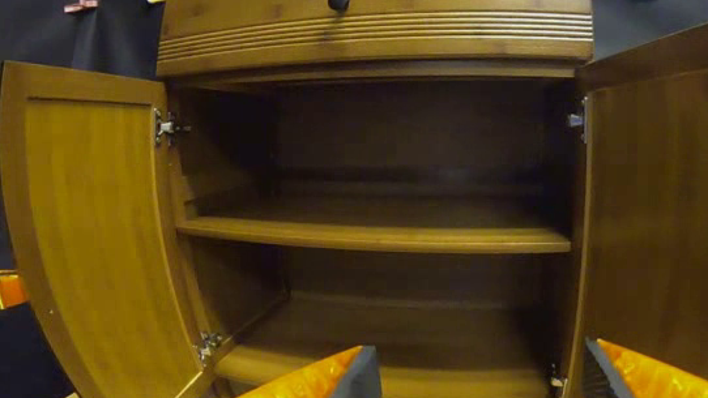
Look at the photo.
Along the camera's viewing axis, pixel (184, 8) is 490 millimetres out.
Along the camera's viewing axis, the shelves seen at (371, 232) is 548 millimetres out.
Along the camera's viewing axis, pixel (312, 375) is 135 millimetres out.
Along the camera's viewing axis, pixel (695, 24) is 812 millimetres out.
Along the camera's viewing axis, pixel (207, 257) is 654 millimetres out.
